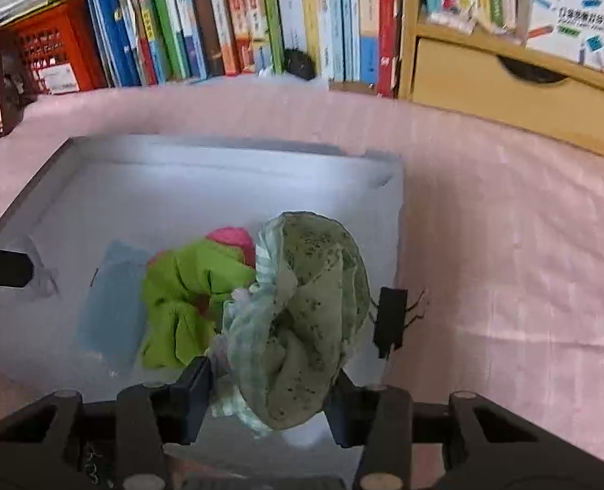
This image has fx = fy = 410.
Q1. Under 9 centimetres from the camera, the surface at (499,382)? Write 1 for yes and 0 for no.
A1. 0

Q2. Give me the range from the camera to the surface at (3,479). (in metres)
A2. Around 0.043 metres

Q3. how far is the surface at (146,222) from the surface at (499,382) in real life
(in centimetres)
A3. Around 26.5 centimetres

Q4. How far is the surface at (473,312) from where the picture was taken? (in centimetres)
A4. Around 23.7 centimetres

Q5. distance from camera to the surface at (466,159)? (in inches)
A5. Around 13.1 inches

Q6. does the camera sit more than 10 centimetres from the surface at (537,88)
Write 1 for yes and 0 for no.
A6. 1

